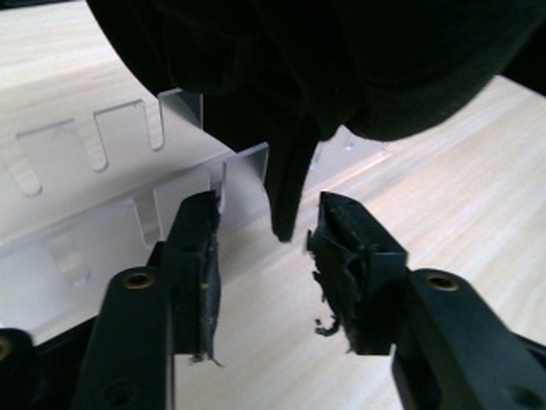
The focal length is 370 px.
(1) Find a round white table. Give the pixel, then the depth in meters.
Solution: round white table not visible
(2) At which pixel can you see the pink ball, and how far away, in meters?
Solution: not in frame
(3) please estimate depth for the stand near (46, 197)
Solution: 0.194 m
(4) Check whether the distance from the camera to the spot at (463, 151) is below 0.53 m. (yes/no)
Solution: yes
